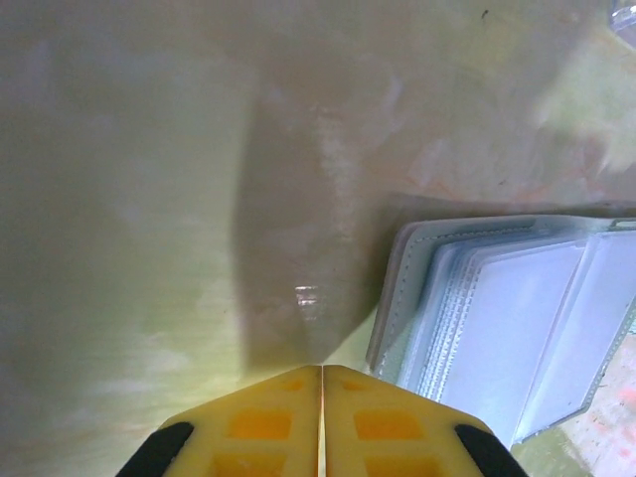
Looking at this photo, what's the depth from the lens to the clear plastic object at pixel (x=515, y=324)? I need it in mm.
about 115 millimeters

